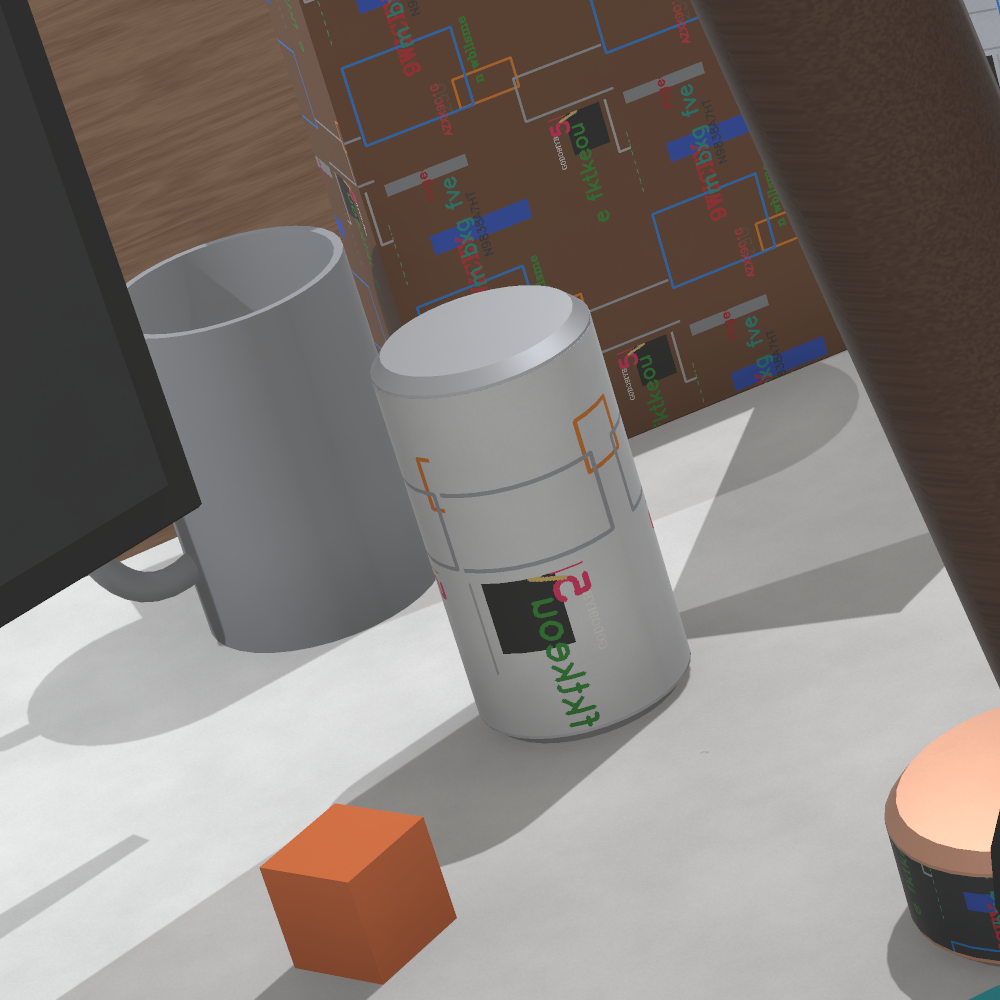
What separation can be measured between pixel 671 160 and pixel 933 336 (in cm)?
60.1

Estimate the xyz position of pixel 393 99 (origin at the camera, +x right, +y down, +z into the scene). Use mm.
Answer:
(-34, -129, 1315)

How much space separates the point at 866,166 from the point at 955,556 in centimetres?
9.3

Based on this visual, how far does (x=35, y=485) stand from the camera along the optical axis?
45.89 inches

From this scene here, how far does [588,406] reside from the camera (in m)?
1.161

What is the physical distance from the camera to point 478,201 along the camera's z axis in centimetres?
133.5

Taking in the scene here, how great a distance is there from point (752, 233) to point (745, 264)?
11 millimetres

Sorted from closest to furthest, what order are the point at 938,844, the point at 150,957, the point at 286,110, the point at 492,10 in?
the point at 938,844 → the point at 150,957 → the point at 492,10 → the point at 286,110

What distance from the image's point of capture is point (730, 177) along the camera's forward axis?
136.1 cm

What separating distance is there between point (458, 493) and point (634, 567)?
2.31 inches

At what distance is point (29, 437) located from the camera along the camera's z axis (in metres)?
1.162

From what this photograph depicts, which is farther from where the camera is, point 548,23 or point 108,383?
point 548,23

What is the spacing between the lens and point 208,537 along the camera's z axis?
1.297 meters

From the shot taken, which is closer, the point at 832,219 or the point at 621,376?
the point at 832,219

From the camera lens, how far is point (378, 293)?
1358mm

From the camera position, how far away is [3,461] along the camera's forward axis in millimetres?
1157

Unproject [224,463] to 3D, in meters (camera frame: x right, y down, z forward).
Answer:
(-0.087, -0.011, 1.278)
